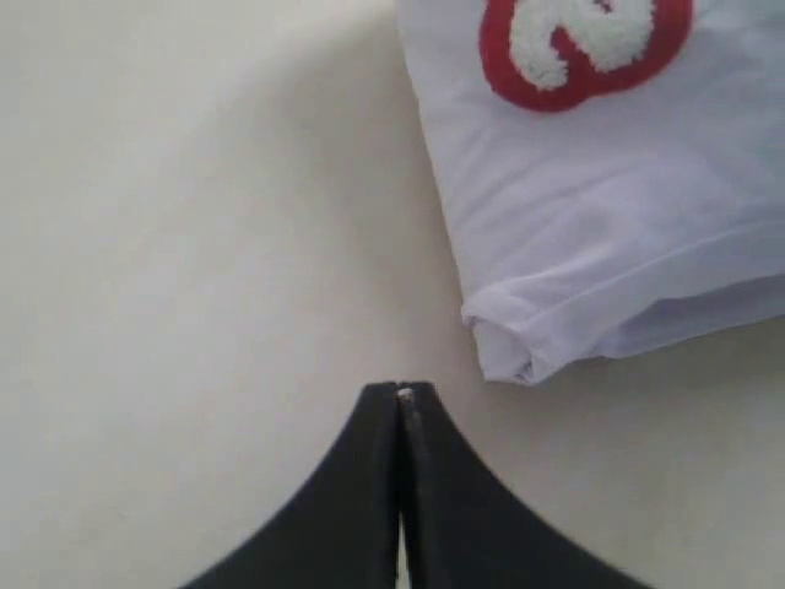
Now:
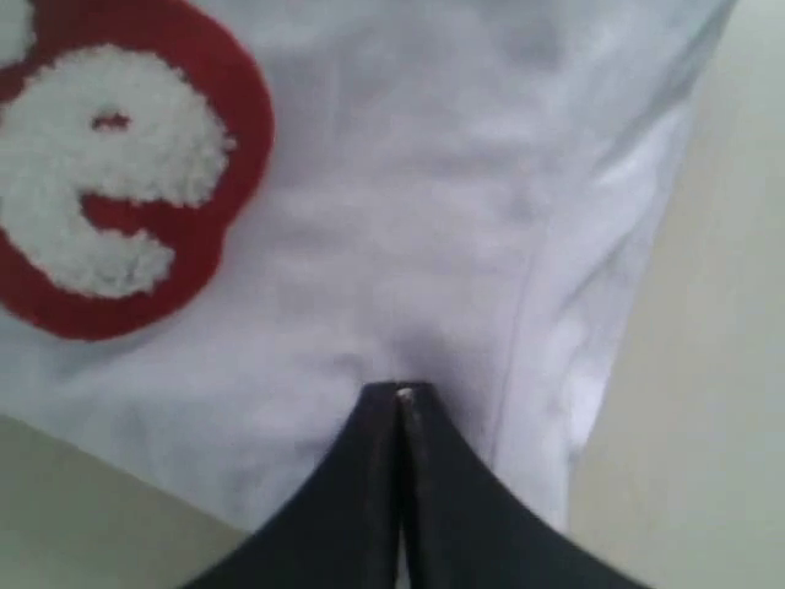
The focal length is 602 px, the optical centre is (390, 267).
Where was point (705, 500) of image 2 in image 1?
[718, 522]
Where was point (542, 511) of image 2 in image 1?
[612, 496]
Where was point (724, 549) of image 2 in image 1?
[724, 557]
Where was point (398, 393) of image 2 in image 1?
on the gripper
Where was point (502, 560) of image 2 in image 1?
on the gripper
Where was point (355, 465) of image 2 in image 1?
on the gripper
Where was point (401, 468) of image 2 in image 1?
on the gripper
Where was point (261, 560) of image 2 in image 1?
on the gripper
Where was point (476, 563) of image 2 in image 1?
on the gripper
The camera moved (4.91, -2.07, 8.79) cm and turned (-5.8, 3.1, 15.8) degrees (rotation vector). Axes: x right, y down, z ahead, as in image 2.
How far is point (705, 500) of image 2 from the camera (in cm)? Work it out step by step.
In image 1: (718, 522)
Lens distortion: small
Without the rotation = (718, 522) rotated by (5.8, -3.1, -15.8) degrees = (714, 360)
Disparity in y = 360 - 500 = -140 px
Pixels from centre = 360 - 267 = 93 px
Depth = (focal length * move down - pixels from centre * move ahead) / disparity = (602 * (-2.07) - 93 * 8.79) / (-140) = (-1246.14 - 817.47) / (-140) = -2063.61 / (-140) = 14.7 cm
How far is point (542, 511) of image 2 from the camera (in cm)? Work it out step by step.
In image 1: (612, 496)
Lens distortion: small
Without the rotation = (612, 496) rotated by (5.8, -3.1, -15.8) degrees = (614, 365)
Disparity in y = 365 - 511 = -146 px
Pixels from centre = 365 - 267 = 98 px
Depth = (focal length * move down - pixels from centre * move ahead) / disparity = (602 * (-2.07) - 98 * 8.79) / (-146) = (-1246.14 - 861.42) / (-146) = -2107.56 / (-146) = 14.4 cm
